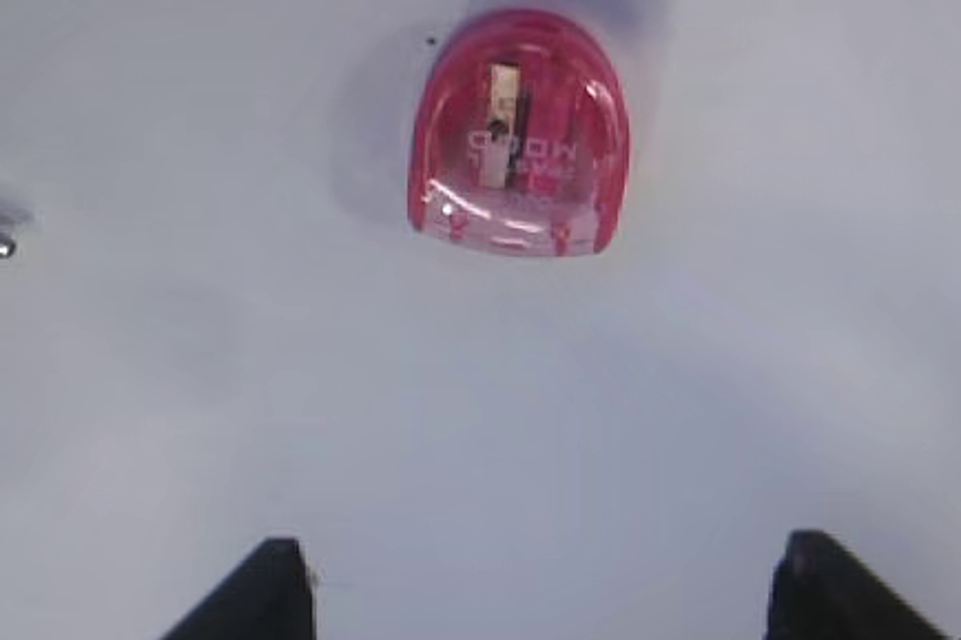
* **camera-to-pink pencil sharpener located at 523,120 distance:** 17.7 cm
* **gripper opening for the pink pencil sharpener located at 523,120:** 3.4 cm
